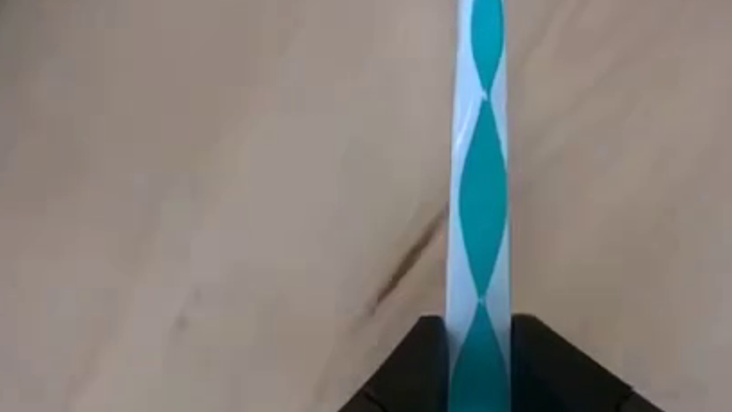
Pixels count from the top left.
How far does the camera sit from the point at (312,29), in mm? 121mm
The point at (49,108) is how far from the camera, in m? 0.126m
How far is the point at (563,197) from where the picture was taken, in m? 0.114m
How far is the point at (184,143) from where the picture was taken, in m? 0.122m
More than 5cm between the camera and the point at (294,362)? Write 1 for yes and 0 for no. 1
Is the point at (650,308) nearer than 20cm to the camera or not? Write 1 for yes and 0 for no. 1
